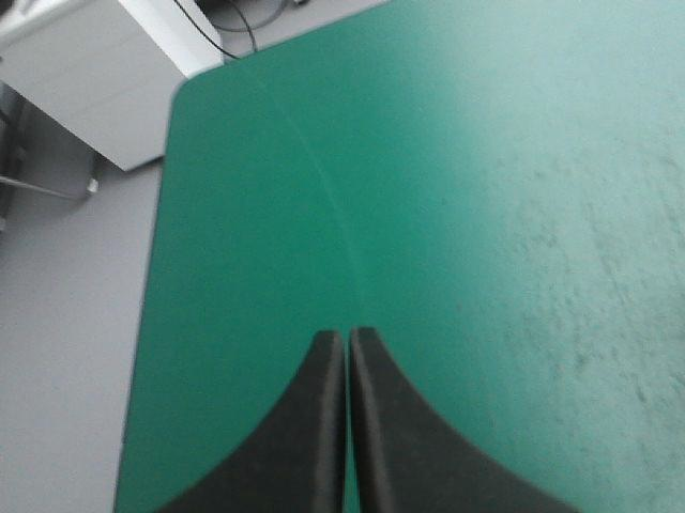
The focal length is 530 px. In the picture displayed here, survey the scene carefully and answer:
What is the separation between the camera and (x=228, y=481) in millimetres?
65

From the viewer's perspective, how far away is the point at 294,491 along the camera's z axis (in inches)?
2.43

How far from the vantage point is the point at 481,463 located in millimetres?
68

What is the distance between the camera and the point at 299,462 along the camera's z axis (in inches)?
2.70

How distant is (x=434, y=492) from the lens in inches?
2.38

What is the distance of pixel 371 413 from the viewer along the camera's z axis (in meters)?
0.082

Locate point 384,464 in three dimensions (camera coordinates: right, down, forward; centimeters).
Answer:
(0.6, 3.0, 6.8)

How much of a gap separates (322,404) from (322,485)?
0.021m

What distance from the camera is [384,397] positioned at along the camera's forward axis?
86mm

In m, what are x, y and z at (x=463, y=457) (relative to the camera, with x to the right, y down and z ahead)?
(0.016, 0.030, 0.069)

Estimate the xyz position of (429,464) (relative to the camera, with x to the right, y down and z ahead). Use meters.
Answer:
(0.012, 0.030, 0.067)

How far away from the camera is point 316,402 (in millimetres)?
85

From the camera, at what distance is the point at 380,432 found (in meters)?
0.076
